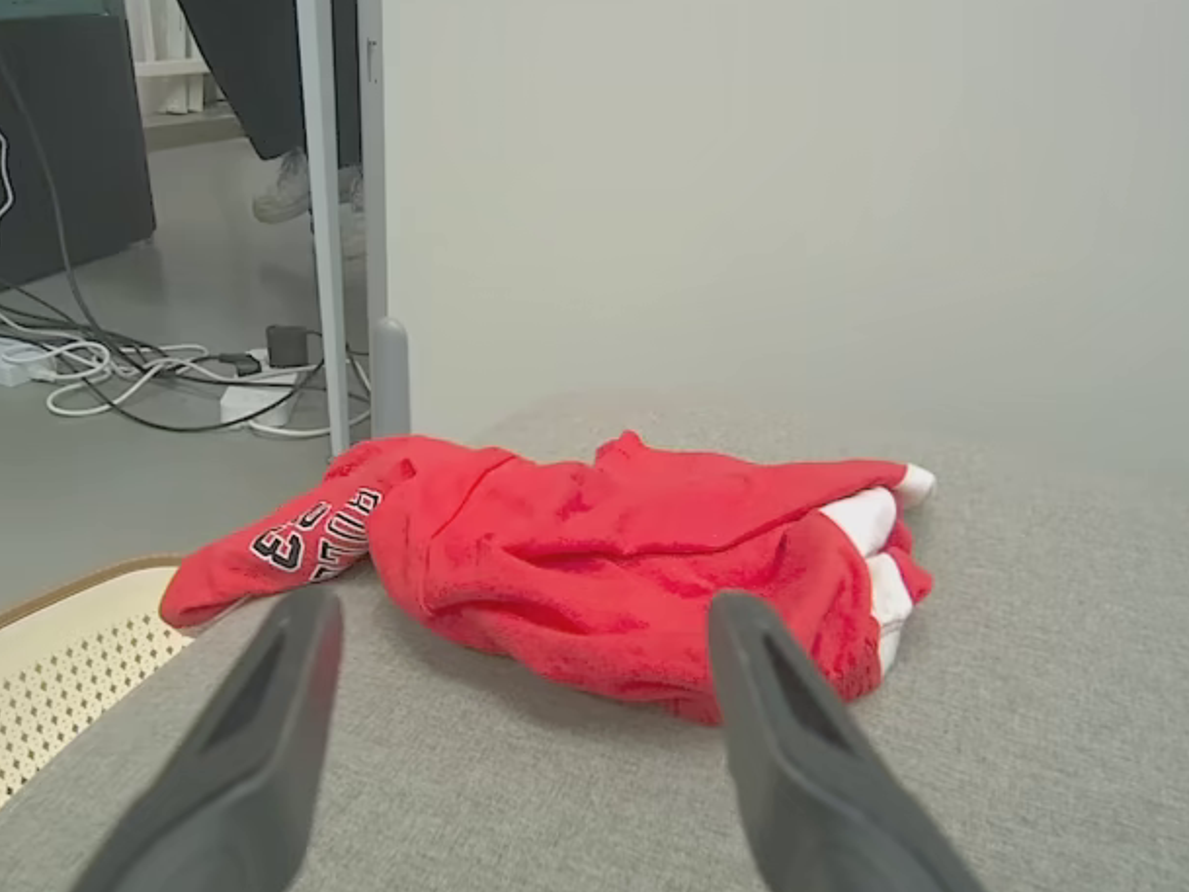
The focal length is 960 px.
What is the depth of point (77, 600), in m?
0.73
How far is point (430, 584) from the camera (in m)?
0.30
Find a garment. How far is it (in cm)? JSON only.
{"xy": [596, 551], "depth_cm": 31.5}
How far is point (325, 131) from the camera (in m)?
1.08
